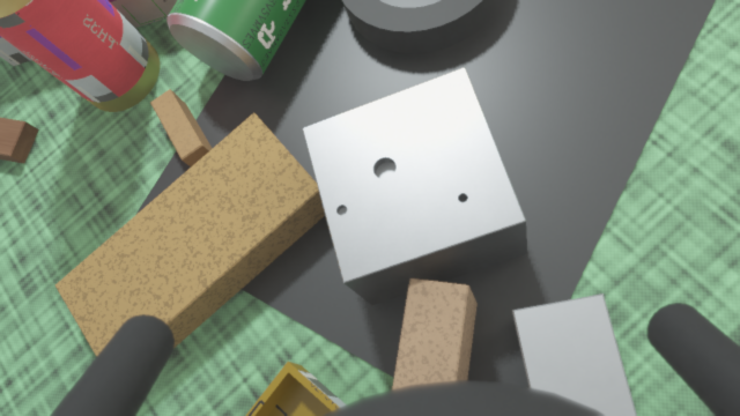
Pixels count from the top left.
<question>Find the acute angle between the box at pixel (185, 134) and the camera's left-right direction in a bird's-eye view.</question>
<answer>58 degrees</answer>
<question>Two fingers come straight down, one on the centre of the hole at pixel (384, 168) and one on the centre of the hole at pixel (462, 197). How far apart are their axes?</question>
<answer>4 cm</answer>
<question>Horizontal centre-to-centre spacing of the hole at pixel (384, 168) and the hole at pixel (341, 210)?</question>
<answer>3 cm</answer>
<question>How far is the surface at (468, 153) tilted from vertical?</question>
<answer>90 degrees</answer>
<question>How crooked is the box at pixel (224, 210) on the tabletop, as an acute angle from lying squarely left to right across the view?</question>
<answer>40 degrees</answer>
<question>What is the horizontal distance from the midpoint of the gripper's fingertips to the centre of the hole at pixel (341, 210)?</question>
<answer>10 cm</answer>
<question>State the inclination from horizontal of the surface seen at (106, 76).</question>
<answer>90 degrees</answer>
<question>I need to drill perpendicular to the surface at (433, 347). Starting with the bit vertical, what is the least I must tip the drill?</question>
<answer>0 degrees</answer>
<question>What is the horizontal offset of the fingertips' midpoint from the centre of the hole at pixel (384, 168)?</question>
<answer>11 cm</answer>
